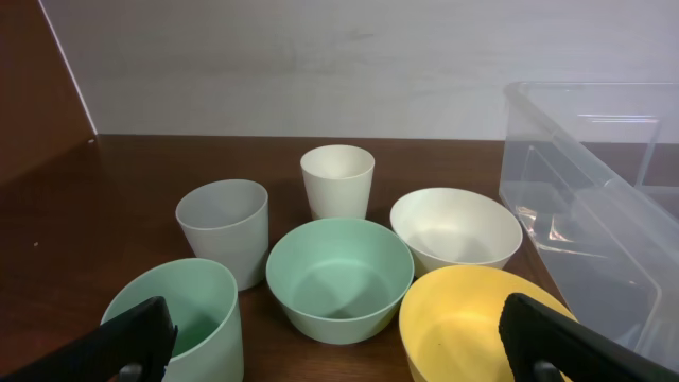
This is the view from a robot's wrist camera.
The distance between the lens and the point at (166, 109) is 0.639 meters.
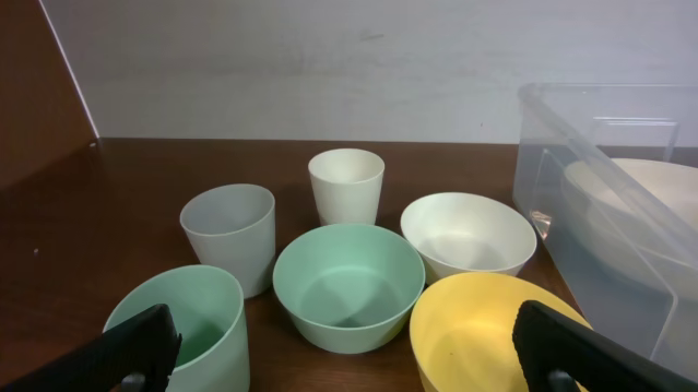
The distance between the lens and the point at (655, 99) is 0.388 meters.
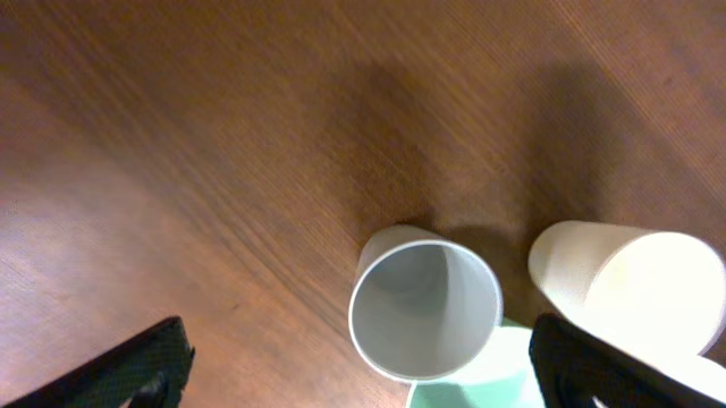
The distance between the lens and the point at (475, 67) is 0.254 meters.
